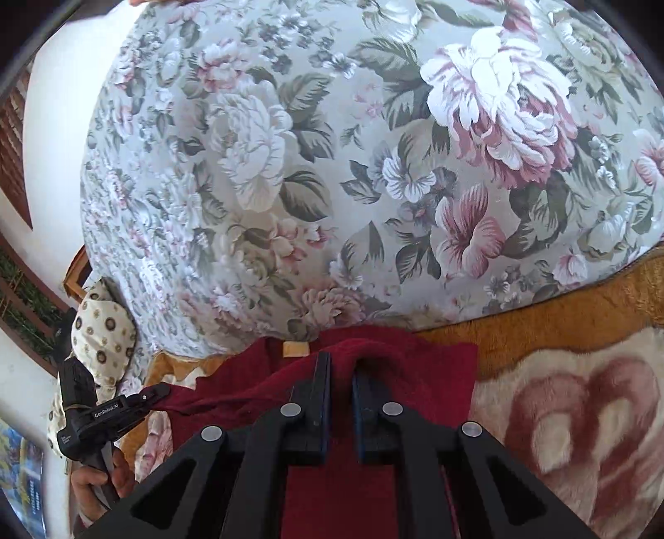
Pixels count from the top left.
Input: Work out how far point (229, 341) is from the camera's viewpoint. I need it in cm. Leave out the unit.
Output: 39.9
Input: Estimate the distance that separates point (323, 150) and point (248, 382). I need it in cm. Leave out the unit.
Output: 30.1
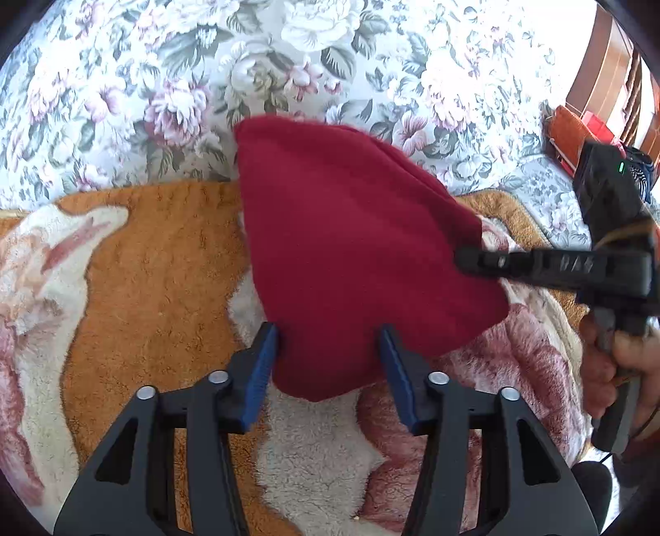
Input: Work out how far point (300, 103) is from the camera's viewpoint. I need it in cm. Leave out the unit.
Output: 24.7
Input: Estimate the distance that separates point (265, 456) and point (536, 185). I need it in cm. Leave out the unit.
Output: 55.8
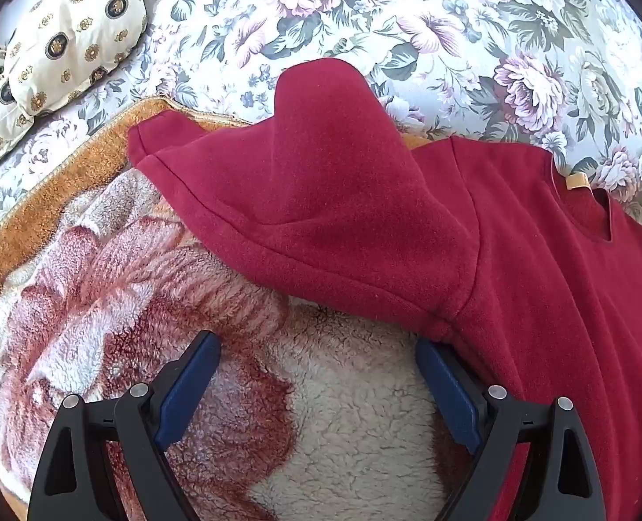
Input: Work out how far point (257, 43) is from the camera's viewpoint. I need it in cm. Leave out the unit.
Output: 22.6
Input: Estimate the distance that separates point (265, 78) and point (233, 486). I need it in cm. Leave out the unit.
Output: 34.2
